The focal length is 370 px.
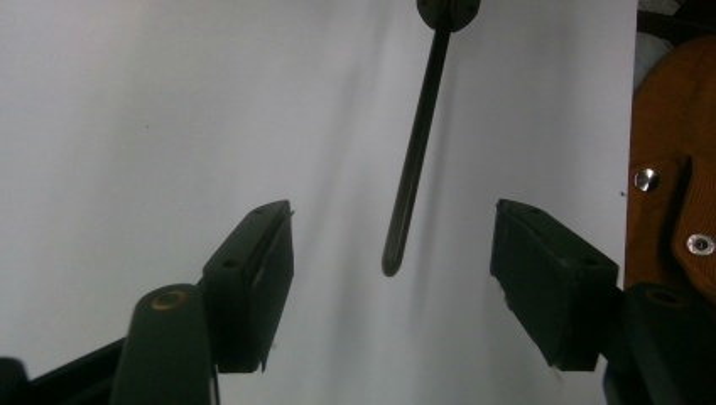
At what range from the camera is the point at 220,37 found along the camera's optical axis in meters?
0.192

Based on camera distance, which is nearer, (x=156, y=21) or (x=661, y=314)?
(x=661, y=314)

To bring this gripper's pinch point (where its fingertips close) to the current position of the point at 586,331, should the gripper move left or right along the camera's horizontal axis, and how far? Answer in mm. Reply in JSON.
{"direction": "right", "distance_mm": 35}

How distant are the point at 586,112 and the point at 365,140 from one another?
110mm

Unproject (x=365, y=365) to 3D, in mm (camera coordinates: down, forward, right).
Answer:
(69, 155, 3)

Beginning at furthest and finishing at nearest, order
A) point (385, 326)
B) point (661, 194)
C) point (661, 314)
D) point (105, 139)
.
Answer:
point (661, 194) > point (105, 139) > point (385, 326) > point (661, 314)

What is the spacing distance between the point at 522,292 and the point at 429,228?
0.082m

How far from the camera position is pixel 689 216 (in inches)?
8.23

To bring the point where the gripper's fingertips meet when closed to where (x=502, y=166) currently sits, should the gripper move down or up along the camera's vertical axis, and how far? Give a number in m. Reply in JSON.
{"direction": "up", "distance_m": 0.025}

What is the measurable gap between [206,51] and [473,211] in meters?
0.157

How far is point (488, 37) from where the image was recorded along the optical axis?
0.190 metres

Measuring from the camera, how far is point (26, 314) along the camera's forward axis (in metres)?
0.162

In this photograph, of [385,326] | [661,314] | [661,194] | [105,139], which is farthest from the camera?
[661,194]

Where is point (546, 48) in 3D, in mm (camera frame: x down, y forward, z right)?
(-80, 188, 97)

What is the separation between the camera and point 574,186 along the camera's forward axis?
0.171 m

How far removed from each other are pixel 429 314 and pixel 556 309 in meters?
0.091

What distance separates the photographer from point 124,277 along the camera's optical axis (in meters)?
0.165

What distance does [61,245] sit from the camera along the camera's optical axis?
16.8cm

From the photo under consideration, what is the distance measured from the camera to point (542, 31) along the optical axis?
0.190 meters

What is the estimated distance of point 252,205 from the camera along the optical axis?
0.171 metres

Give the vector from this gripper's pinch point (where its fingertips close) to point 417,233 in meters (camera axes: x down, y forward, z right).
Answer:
(0.007, 0.054, 0.017)

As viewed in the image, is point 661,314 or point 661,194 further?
point 661,194

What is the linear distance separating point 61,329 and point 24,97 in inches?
4.71

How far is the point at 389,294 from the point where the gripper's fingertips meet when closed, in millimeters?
58

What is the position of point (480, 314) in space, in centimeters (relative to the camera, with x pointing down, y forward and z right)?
(4.9, 15.9, 5.3)

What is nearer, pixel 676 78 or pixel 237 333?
pixel 237 333

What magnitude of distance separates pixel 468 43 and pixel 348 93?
0.068 meters
